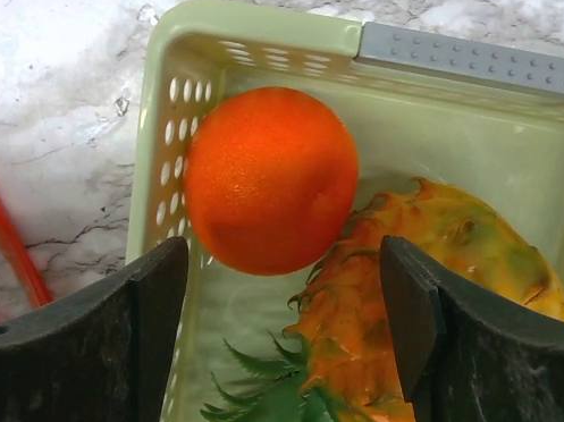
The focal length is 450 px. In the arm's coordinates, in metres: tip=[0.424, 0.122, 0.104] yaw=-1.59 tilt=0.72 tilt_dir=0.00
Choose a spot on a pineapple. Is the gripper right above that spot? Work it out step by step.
Pineapple: at (320, 398)
Where the gripper would land: (285, 234)
Gap right in the image ≈ 0.013 m
Gap up in the image ≈ -0.062 m
Image right, in the arm's axes = (cos(yaw), sin(yaw)) = (cos(-1.59), sin(-1.59)) = (-0.019, -1.000)
Image up, in the arm's axes = (-sin(yaw), cos(yaw)) = (1.000, -0.019)
Move = gap right · image right + gap up · image up = 0.013 · (-0.019, -1.000) + (-0.062) · (1.000, -0.019) = (-0.062, -0.012) m
Target = tip + move = (0.424, 0.122) + (-0.062, -0.012) = (0.362, 0.110) m
Distance to move = √((-0.062)² + (-0.012)²) = 0.063 m
Lined up (within 0.02 m)? 0.063 ≥ 0.02, so no
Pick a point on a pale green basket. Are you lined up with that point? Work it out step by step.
Pale green basket: at (553, 137)
Where the gripper would land: (285, 234)
Gap right in the image ≈ 0.133 m
Gap up in the image ≈ 0.033 m
Image right, in the arm's axes = (cos(yaw), sin(yaw)) = (cos(-1.59), sin(-1.59)) = (-0.019, -1.000)
Image up, in the arm's axes = (-sin(yaw), cos(yaw)) = (1.000, -0.019)
Move = gap right · image right + gap up · image up = 0.133 · (-0.019, -1.000) + 0.033 · (1.000, -0.019) = (0.030, -0.134) m
Target = tip + move = (0.424, 0.122) + (0.030, -0.134) = (0.454, -0.012) m
Distance to move = √(0.030² + (-0.134)²) = 0.137 m
Lined up (within 0.02 m)? 0.137 ≥ 0.02, so no
